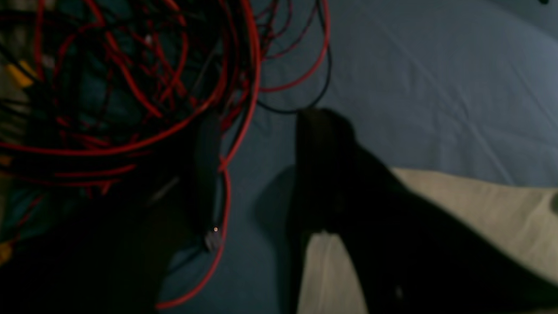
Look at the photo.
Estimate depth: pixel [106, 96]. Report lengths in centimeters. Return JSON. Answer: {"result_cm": 15.5}
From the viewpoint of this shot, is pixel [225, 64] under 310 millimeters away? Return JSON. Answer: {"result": true}
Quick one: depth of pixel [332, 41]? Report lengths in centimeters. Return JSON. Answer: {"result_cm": 22.9}
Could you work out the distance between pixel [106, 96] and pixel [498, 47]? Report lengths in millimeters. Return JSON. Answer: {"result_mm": 384}
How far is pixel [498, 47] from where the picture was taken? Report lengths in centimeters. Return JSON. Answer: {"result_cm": 32.5}
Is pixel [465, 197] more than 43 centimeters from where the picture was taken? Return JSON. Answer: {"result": false}
